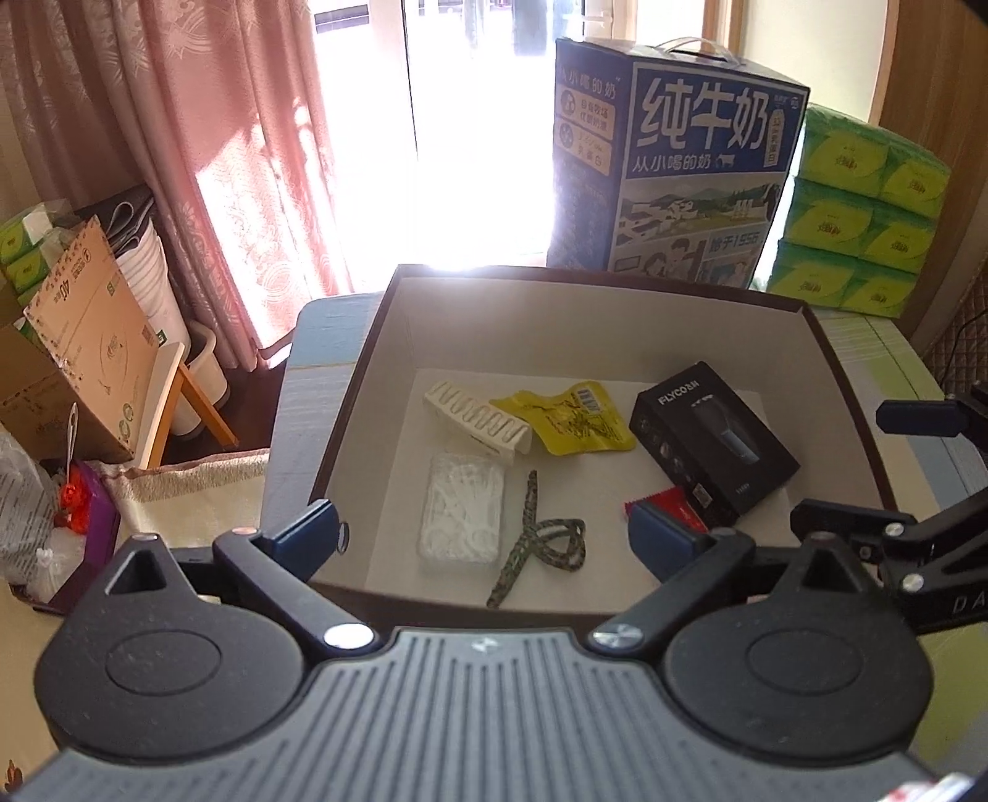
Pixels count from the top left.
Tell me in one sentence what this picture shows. The picture shows a robotic gripper in front of an open box of small household items in a sunlit room.
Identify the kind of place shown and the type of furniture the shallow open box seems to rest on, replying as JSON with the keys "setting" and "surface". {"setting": "indoor room in a home", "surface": "table with a patterned covering"}
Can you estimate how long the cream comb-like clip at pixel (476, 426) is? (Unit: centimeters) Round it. 9 centimeters
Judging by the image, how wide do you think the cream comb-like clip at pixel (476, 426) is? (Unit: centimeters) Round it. 3 centimeters
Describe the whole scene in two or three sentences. A gripper reaches toward an open box holding several small items, including a black FLYCO box, a yellow packet and a twisted patterned band. Behind it stand a blue milk carton and a stack of green packages. Bright daylight comes through a glass door beside a pink curtain.
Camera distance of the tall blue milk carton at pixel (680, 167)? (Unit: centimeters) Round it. 29 centimeters
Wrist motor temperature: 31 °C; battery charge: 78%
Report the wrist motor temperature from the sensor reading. The wrist motor temperature is 31 °C.
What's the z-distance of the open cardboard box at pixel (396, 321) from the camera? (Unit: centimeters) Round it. 34 centimeters
